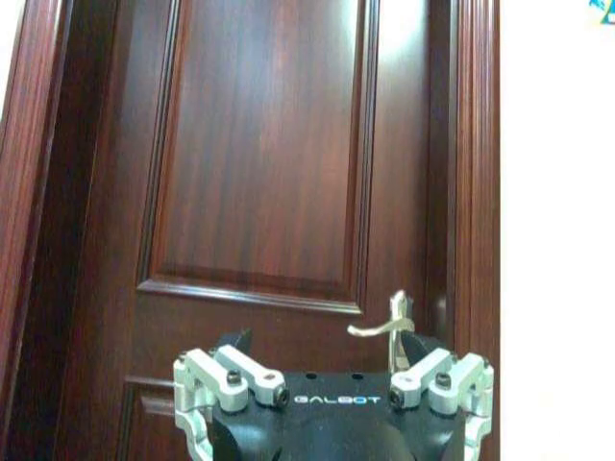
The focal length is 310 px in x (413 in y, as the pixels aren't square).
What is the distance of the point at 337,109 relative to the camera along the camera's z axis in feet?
2.14

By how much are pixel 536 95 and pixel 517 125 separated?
0.178 ft

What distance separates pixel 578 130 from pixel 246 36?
0.64 meters

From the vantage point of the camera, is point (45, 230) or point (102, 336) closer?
point (45, 230)

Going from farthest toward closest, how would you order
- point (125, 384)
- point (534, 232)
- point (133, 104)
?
point (133, 104), point (125, 384), point (534, 232)

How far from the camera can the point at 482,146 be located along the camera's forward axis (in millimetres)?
521

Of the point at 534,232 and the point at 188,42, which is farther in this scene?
the point at 188,42

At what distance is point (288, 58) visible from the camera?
0.67 meters

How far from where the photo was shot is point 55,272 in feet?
1.81

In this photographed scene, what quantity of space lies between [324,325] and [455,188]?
0.979ft

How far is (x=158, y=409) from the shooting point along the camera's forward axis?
59.1 cm

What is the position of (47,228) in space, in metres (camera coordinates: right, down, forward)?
(-0.449, -0.008, 0.532)

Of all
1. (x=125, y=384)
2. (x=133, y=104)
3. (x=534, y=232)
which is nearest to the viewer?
(x=534, y=232)

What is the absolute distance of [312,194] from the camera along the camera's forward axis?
2.082ft

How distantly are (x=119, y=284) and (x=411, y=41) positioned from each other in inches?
27.62

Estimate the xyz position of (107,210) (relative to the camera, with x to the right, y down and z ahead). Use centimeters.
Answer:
(-41.0, -3.6, 62.7)

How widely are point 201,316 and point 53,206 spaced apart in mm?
287

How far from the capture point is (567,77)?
545 mm

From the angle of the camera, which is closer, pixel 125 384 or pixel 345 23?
pixel 125 384

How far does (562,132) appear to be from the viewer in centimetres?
53.5

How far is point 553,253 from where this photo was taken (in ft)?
1.69

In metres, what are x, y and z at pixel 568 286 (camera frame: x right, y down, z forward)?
(0.416, 0.064, 0.509)

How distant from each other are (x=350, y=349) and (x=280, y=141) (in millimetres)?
340
